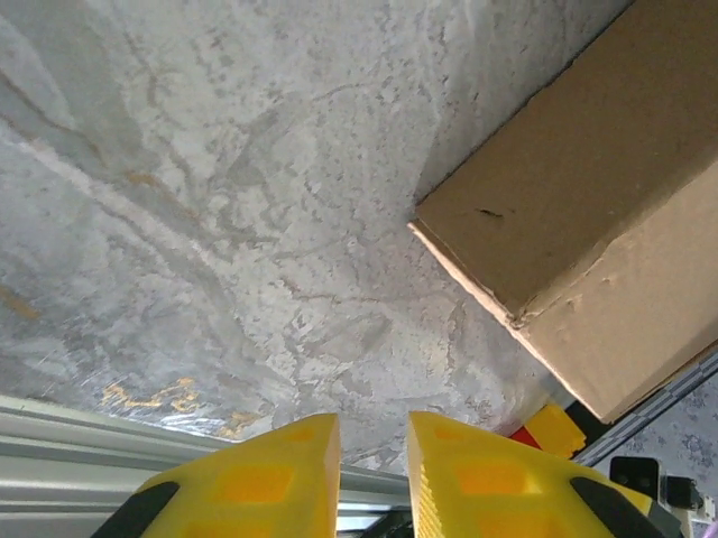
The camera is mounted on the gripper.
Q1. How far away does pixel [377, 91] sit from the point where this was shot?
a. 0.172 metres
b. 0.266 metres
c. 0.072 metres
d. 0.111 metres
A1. d. 0.111 metres

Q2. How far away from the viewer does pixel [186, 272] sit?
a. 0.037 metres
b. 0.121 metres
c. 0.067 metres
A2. b. 0.121 metres

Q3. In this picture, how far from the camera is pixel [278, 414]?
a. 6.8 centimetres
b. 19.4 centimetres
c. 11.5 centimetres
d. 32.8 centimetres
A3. b. 19.4 centimetres

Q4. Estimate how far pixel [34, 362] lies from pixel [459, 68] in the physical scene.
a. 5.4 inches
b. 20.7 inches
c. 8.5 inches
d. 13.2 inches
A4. a. 5.4 inches

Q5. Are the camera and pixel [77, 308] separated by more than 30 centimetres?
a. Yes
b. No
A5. b. No

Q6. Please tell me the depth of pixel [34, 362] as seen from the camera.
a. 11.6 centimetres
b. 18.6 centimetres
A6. a. 11.6 centimetres

